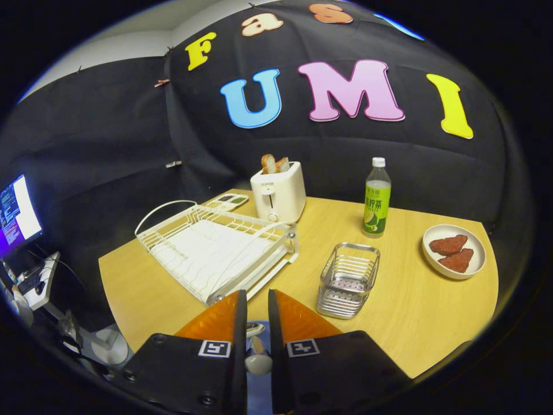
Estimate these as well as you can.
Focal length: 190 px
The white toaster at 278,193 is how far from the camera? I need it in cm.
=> 47.9 centimeters.
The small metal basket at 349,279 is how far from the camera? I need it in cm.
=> 29.6 centimeters.
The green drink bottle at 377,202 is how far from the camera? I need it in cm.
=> 37.4 centimeters.
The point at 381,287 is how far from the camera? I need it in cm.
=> 26.8 centimeters.
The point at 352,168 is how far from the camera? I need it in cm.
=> 63.2 centimeters.
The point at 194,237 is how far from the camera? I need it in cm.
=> 52.7 centimeters.
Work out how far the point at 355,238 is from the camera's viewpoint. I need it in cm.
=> 43.1 centimeters.
